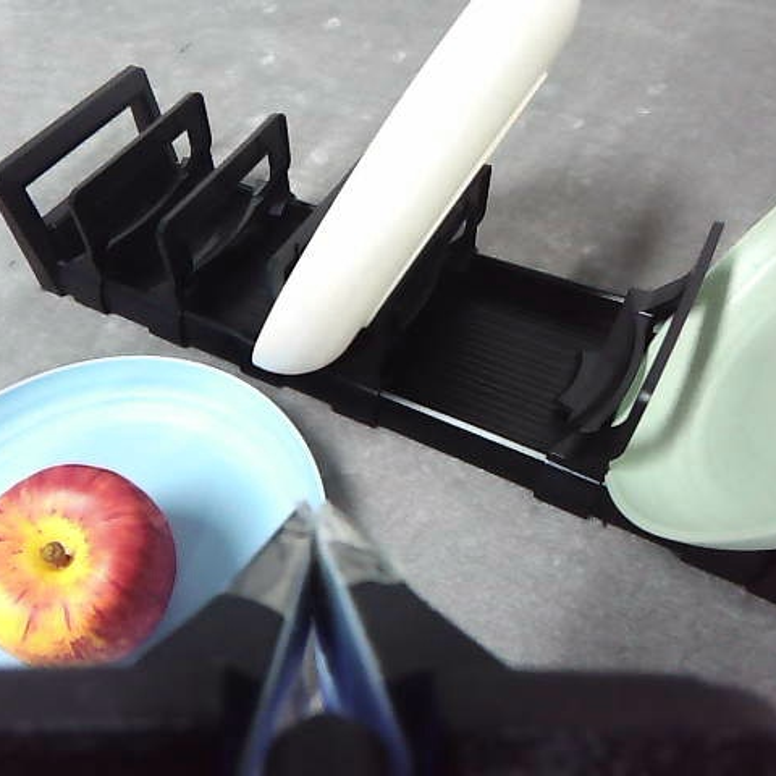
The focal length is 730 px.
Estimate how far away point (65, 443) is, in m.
0.35
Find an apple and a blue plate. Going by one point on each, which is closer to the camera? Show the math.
Apple: pixel (70, 556), depth ≈ 25.2 cm
Blue plate: pixel (217, 456), depth ≈ 33.9 cm
Comparison: 25.2 < 33.9
Closer: apple
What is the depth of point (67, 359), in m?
0.39
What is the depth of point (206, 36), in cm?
60.3
